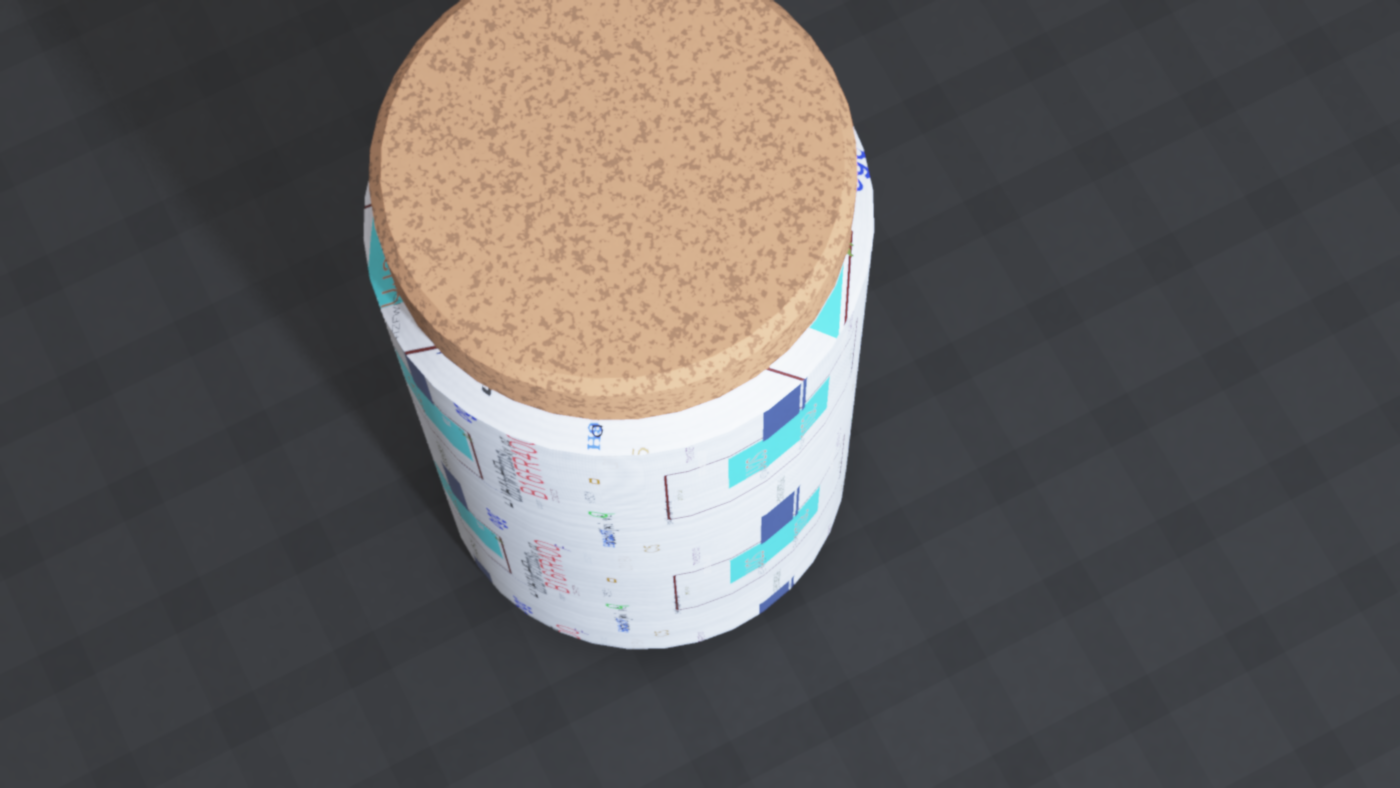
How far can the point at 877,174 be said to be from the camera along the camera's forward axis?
0.557 meters

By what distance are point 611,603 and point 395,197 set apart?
11.5cm

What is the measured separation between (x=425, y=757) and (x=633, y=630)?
4.9 cm

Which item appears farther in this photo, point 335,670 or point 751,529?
point 335,670

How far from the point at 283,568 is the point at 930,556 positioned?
0.128m

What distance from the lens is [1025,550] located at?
1.736ft

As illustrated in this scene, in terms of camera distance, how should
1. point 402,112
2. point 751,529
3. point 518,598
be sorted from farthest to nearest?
point 518,598 → point 751,529 → point 402,112

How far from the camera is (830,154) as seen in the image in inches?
15.71

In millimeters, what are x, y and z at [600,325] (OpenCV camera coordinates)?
(-14, -10, 391)

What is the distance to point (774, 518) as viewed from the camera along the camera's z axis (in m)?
0.466

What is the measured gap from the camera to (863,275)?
0.414 m

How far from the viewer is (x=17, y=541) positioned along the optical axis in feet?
1.748

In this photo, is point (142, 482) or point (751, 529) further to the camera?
point (142, 482)

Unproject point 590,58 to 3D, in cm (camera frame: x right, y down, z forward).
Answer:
(-1.7, -5.1, 40.5)

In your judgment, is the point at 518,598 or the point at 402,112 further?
the point at 518,598

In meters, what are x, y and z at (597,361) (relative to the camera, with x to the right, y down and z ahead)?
(-0.015, -0.005, 0.389)

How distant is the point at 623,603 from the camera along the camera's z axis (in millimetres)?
486

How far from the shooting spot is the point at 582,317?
1.283 ft

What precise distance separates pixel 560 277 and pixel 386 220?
2.7 cm

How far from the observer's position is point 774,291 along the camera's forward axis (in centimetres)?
39.2

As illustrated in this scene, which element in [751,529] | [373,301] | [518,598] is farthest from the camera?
[373,301]

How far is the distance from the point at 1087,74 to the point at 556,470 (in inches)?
7.76

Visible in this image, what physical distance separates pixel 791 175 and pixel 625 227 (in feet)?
0.085
